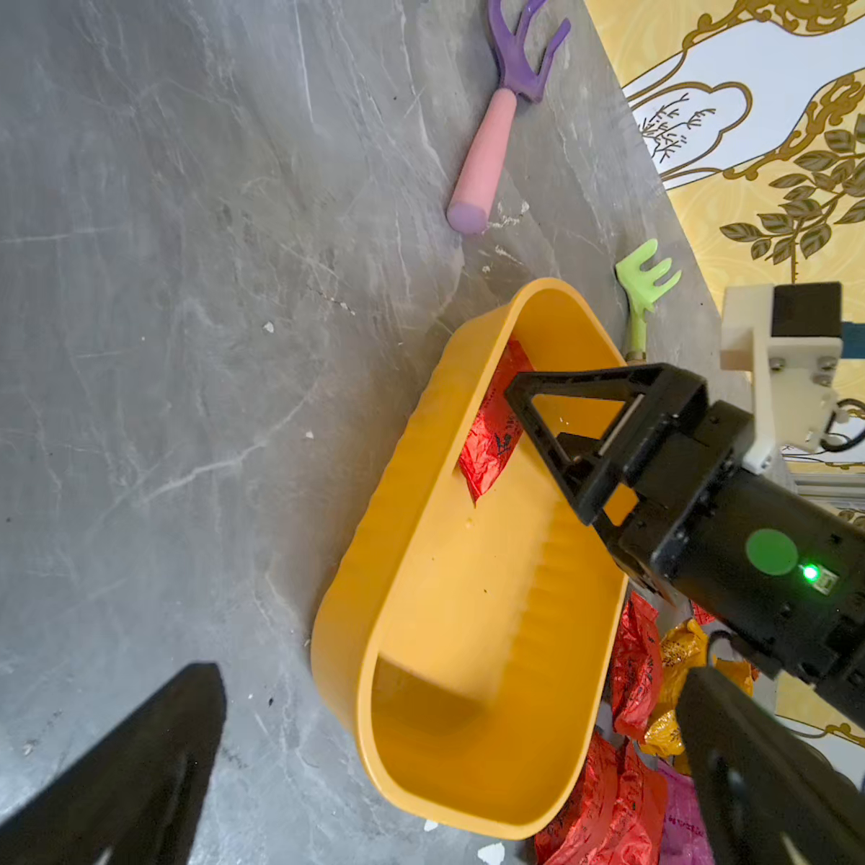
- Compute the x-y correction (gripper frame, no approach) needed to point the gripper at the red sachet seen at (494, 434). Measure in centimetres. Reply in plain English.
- It's 2.9 centimeters to the right and 4.1 centimeters down.
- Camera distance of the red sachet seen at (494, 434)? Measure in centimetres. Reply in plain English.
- Depth: 27.2 centimeters.
